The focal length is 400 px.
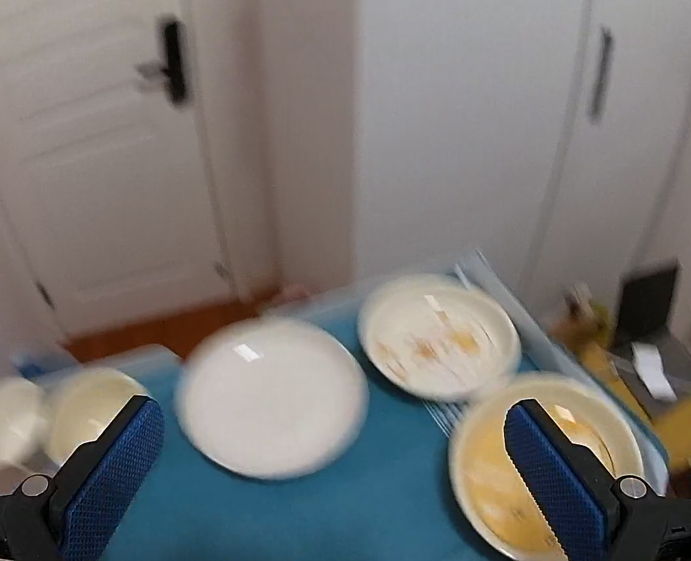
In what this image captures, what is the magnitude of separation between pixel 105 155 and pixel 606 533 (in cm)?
121.8

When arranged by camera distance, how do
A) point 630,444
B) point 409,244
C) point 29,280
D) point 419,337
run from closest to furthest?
point 630,444 < point 419,337 < point 409,244 < point 29,280

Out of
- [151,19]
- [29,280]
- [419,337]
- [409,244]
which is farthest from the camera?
[29,280]

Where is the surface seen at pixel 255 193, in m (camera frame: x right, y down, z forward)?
(-0.282, -0.276, 1.230)

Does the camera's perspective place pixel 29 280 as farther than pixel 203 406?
Yes

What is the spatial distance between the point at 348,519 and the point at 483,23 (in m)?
0.588

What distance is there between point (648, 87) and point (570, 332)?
2.148 feet

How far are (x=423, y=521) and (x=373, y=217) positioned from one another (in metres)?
0.418

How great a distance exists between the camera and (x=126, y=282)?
1.220m

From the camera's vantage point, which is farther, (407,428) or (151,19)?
(151,19)

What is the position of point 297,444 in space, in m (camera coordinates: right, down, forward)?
(-0.041, 0.141, 0.325)

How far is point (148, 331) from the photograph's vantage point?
133.7 centimetres

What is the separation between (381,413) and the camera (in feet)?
1.175

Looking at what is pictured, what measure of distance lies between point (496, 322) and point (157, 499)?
0.381 meters

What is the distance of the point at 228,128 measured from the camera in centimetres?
106.3

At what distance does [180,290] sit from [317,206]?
0.809m

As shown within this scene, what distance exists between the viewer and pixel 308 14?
514 mm

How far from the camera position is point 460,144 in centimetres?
56.0

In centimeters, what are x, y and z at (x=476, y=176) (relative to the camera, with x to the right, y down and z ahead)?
(21.1, -16.8, 61.2)

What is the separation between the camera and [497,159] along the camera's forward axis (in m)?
0.606

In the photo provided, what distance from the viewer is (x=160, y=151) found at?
101.5 cm

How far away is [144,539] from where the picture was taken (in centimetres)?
24.7
